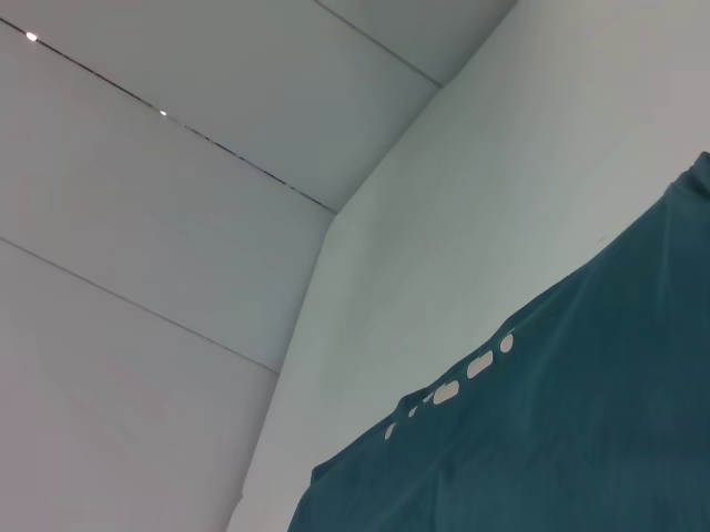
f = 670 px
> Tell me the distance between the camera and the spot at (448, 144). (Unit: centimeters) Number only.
91.1
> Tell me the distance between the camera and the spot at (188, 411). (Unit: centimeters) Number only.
103.4
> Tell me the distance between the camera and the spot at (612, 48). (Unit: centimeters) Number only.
60.2
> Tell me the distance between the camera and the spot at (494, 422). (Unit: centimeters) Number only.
44.6
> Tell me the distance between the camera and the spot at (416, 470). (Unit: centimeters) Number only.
53.6
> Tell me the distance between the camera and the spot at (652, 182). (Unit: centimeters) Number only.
44.5
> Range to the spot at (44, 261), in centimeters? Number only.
102.7
